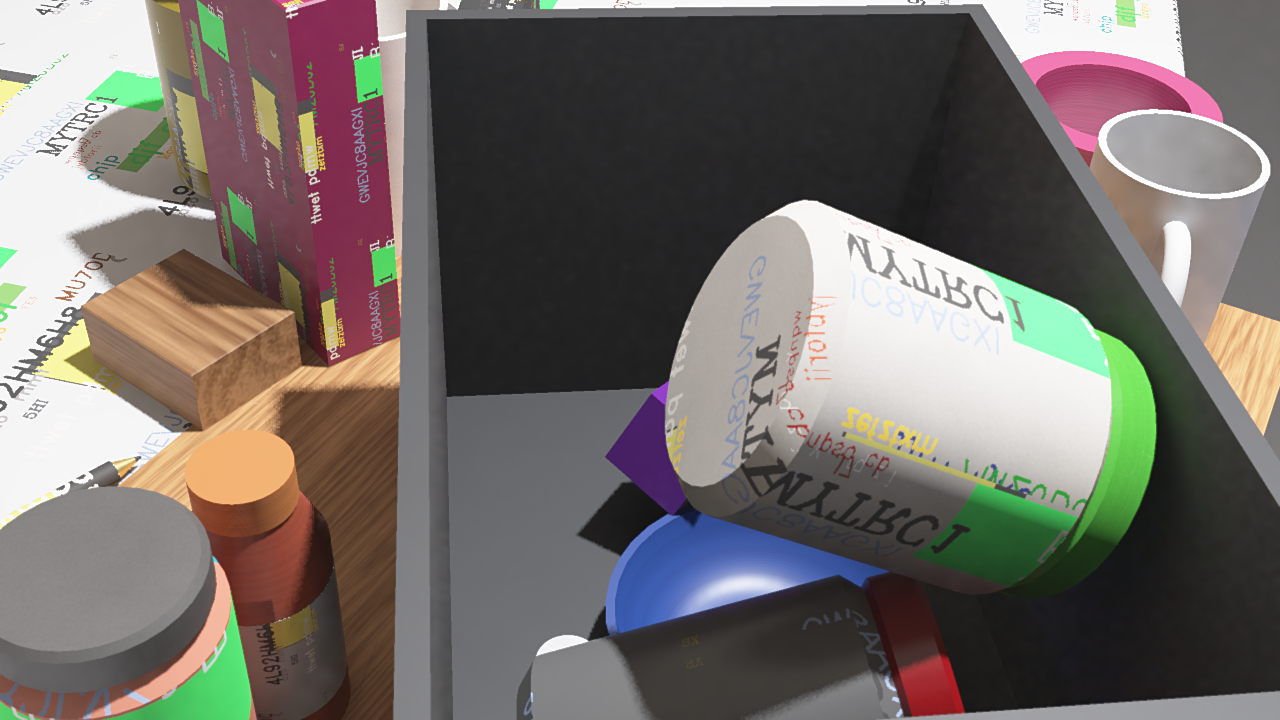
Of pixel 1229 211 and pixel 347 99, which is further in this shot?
pixel 1229 211

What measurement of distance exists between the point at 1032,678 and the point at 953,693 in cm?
11.5

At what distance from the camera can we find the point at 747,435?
337 millimetres

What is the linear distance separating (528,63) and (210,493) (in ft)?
0.612

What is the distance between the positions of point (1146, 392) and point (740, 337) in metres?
0.106

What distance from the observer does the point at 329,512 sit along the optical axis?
537mm

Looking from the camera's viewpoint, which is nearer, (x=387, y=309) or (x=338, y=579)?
(x=338, y=579)

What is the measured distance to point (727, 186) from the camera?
0.535 meters

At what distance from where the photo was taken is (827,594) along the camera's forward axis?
38.5 centimetres

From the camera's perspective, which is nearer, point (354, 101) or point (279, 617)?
point (279, 617)

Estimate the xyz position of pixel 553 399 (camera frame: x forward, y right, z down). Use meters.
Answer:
(0.587, -0.035, 0.016)

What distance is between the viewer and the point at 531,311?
0.562 meters

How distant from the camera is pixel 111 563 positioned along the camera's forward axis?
0.357 meters

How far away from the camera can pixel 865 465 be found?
1.088 feet

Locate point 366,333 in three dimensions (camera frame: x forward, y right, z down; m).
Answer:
(0.604, -0.114, -0.011)

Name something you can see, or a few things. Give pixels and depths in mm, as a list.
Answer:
- bottle (274,573): 409 mm

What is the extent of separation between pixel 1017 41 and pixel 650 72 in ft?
1.403

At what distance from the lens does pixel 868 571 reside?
0.500 m
